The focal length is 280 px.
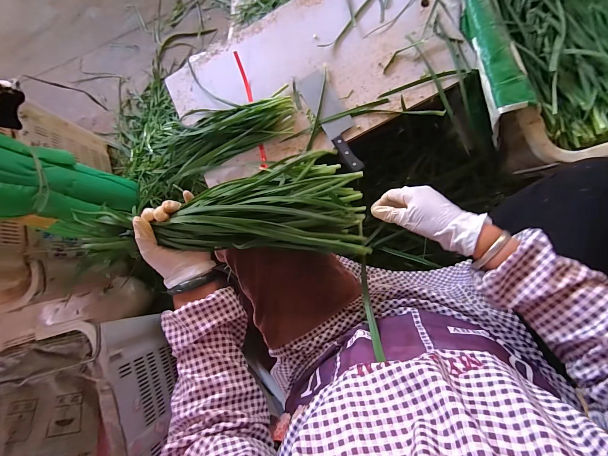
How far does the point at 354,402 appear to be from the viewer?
270 mm

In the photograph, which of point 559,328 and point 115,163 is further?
point 115,163

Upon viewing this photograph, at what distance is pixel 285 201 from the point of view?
1.433ft

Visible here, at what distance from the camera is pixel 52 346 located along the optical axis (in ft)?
2.27

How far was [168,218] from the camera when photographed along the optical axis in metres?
0.41

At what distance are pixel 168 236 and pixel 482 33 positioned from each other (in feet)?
2.27

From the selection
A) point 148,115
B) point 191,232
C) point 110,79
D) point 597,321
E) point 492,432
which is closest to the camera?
point 492,432

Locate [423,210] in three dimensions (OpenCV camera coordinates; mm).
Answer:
(162, -24, 388)

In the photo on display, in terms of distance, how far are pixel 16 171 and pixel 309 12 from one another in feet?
2.40

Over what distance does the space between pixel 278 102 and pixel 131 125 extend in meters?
0.77

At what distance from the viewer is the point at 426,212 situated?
0.39 meters

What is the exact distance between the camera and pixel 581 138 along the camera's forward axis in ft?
1.92

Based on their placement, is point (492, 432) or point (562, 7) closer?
point (492, 432)

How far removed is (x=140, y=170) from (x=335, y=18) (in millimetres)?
675

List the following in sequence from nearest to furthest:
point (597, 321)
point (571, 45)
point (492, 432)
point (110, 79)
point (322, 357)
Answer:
point (492, 432), point (597, 321), point (322, 357), point (571, 45), point (110, 79)

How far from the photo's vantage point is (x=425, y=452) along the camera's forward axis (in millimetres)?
206

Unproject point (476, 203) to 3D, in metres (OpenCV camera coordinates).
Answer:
(0.467, -0.066, 0.769)

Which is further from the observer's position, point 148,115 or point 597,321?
point 148,115

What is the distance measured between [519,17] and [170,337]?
96.5 cm

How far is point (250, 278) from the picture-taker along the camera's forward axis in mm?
478

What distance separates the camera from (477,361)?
290 millimetres

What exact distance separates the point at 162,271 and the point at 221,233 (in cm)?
9.9

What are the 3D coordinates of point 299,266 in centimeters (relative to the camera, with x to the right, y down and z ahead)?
(-0.8, 6.5, 48.0)
